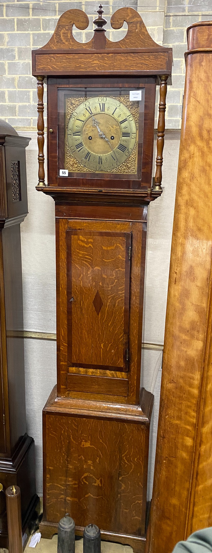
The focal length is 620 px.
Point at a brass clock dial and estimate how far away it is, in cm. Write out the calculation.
Pixel: (101, 133)
Edges: (98, 171), (104, 96)
Apparent size = √((104 − 98)² + (171 − 96)²) = 75 px
True size ≈ 29.9 cm
Depth = focal length × true size ÷ apparent size = 620 × 29.9 ÷ 75 = 247.2 cm
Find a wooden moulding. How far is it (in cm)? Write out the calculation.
Pixel: (93, 50)
Edges: (33, 51), (171, 50)
Apparent size = √((171 − 33)² + (51 − 50)²) = 138 px
True size ≈ 53.3 cm
Depth = focal length × true size ÷ apparent size = 620 × 53.3 ÷ 138 = 239.5 cm
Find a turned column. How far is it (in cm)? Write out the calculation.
Pixel: (160, 131)
Edges: (157, 189), (164, 75)
Apparent size = √((164 − 157)² + (189 − 75)²) = 114 px
True size ≈ 44.5 cm
Depth = focal length × true size ÷ apparent size = 620 × 44.5 ÷ 114 = 242.0 cm
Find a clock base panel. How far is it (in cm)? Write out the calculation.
Pixel: (96, 468)
Edges: (84, 401), (109, 539)
Apparent size = √((109 − 84)² + (539 − 401)²) = 140 px
True size ≈ 63.8 cm
Depth = focal length × true size ÷ apparent size = 620 × 63.8 ÷ 140 = 282.5 cm
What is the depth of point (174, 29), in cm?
252.8
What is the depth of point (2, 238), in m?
2.706
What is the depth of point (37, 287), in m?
3.109
